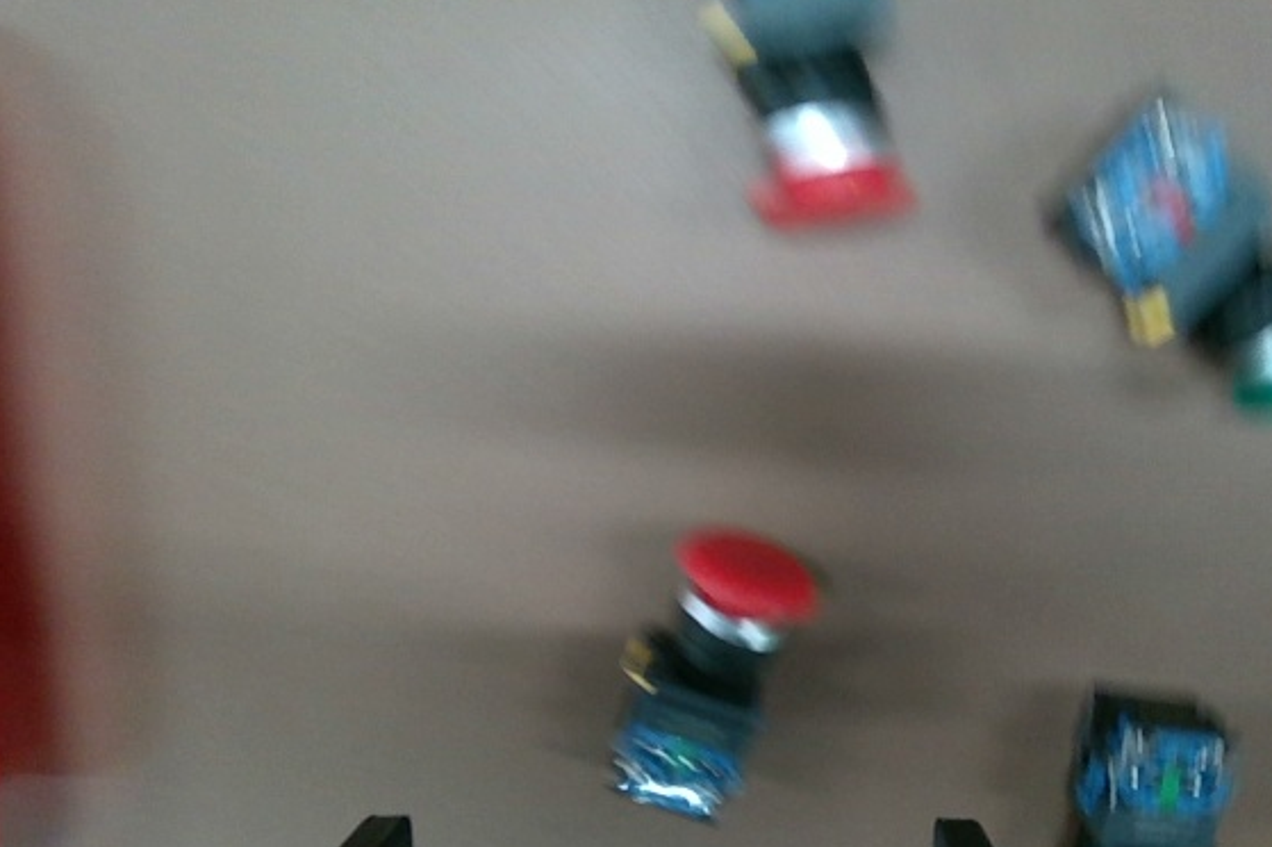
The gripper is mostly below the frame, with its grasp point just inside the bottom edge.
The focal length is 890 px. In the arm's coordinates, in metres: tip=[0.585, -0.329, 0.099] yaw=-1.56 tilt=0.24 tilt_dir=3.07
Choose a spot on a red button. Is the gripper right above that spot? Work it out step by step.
Red button: pixel (747, 574)
Where the gripper would land: (697, 640)
Gap right in the picture ≈ 0.014 m
Gap up in the picture ≈ 0.016 m
Picture right, in the arm's axes = (cos(yaw), sin(yaw)) = (cos(-1.56), sin(-1.56)) = (0.011, -1.000)
Picture up, in the arm's axes = (-sin(yaw), cos(yaw)) = (1.000, 0.011)
Move = gap right · picture right + gap up · picture up = 0.014 · (0.011, -1.000) + 0.016 · (1.000, 0.011) = (0.016, -0.014) m
Target = tip + move = (0.585, -0.329) + (0.016, -0.014) = (0.601, -0.343) m
Distance to move = √(0.016² + (-0.014)²) = 0.021 m
Lined up (within 0.02 m)? 0.021 ≥ 0.02, so no
